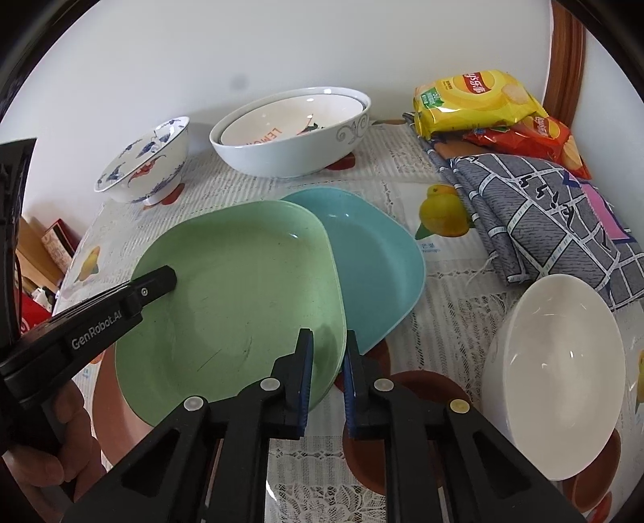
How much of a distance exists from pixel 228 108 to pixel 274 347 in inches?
15.24

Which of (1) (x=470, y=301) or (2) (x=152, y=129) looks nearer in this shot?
(1) (x=470, y=301)

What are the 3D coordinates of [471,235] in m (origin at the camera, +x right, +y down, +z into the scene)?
(0.131, -0.035, 0.196)

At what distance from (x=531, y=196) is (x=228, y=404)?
0.272m

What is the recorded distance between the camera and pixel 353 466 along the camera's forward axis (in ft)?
0.316

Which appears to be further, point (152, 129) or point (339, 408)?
point (152, 129)

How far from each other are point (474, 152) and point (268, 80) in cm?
31.8

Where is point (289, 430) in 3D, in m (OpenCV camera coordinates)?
(-0.011, 0.046, 0.063)

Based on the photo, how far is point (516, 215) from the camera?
0.468 ft

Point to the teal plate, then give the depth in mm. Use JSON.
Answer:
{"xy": [374, 258], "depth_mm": 184}

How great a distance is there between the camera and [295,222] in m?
0.153

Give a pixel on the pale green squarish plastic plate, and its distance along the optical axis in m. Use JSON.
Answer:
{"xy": [238, 298], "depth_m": 0.152}

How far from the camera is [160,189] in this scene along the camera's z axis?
0.275 meters

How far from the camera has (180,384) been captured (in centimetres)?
12.3

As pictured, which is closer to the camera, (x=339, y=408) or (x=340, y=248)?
(x=339, y=408)

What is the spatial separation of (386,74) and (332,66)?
0.282 ft

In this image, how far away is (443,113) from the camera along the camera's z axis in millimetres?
231

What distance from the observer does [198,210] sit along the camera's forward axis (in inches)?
10.31

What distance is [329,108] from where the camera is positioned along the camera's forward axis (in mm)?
290
